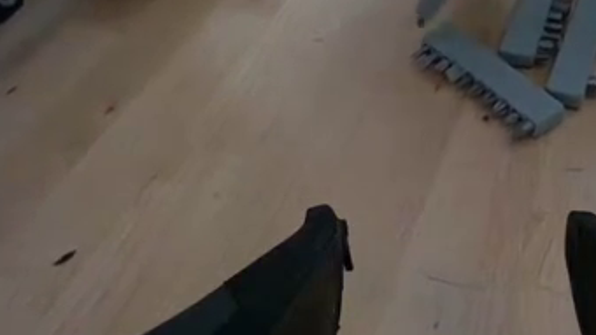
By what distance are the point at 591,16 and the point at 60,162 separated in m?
0.28

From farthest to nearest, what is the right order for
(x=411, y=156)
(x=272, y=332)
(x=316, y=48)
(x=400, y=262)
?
(x=316, y=48) → (x=411, y=156) → (x=400, y=262) → (x=272, y=332)

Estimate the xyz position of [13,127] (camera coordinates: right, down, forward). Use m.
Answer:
(-0.149, -0.022, 0.331)

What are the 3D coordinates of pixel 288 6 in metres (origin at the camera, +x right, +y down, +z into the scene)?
(-0.005, -0.098, 0.345)

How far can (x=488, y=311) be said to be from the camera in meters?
0.20

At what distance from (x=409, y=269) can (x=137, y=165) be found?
0.14 metres

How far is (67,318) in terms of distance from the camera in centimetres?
24.5

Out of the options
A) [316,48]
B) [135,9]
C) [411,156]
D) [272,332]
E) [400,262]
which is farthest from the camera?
[135,9]

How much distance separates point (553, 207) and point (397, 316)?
0.251 feet

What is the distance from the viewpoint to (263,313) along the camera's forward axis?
6.9 cm

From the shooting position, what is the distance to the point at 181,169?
28.1cm

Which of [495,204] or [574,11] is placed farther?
[574,11]

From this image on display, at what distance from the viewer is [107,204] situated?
0.28 m

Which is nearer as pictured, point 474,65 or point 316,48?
point 474,65

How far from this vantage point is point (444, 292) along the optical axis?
20.8 cm

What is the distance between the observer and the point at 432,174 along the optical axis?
242mm

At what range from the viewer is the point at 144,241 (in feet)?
0.85

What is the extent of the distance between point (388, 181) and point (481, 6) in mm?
130

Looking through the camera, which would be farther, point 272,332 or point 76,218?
point 76,218

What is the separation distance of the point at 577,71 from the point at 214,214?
0.18 m

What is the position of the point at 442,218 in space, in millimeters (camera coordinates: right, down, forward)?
(59, 21, 227)

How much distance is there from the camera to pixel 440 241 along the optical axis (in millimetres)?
221

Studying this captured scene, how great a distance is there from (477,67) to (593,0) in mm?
79
